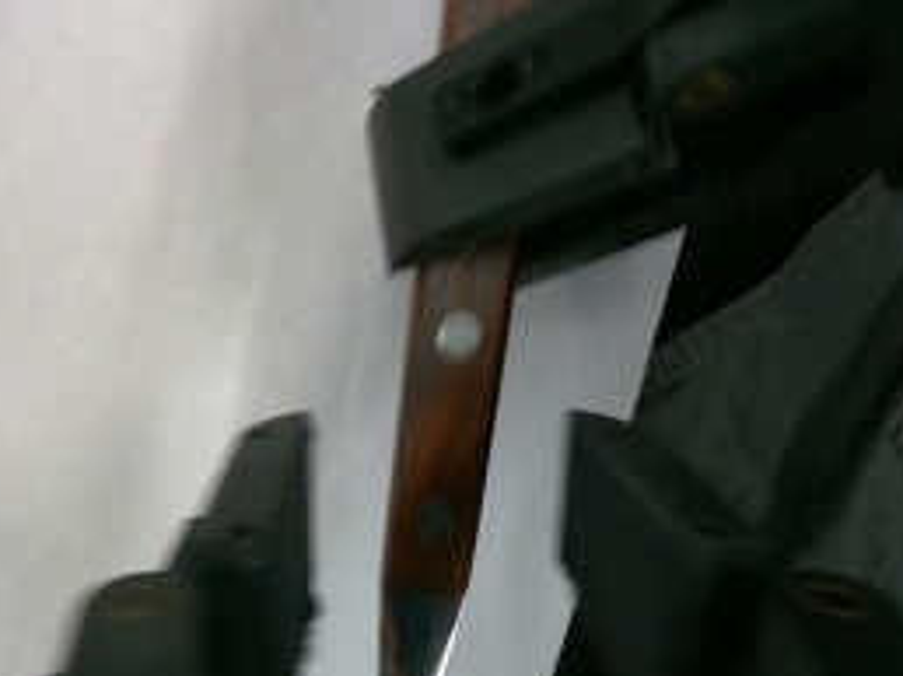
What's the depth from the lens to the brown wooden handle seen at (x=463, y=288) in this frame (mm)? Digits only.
90
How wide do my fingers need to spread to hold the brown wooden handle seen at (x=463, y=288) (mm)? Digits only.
11
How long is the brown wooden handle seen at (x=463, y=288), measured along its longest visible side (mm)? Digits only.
41
